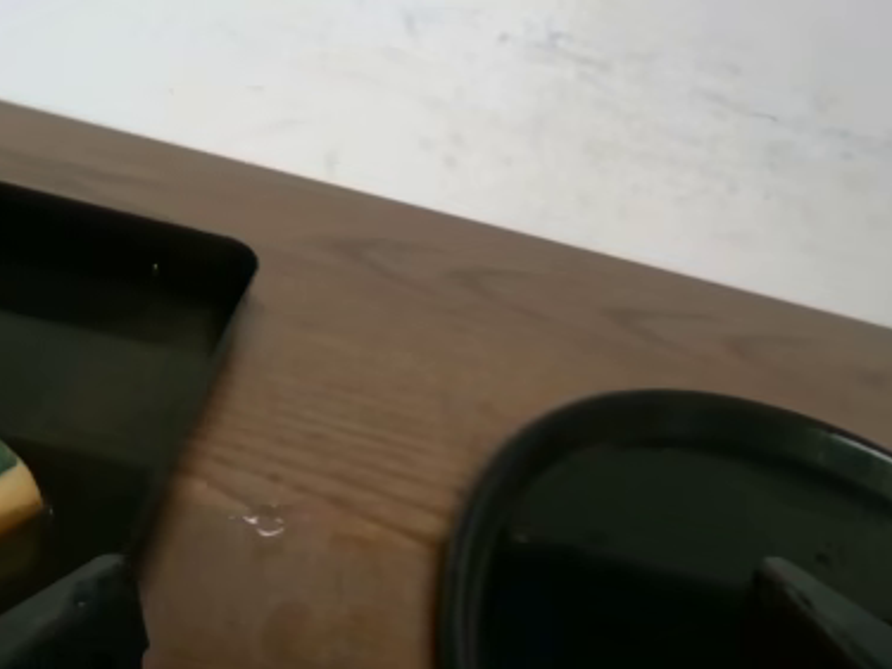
* **required lateral move for the rectangular black tray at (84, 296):** left
* **estimated depth of the rectangular black tray:** 40cm
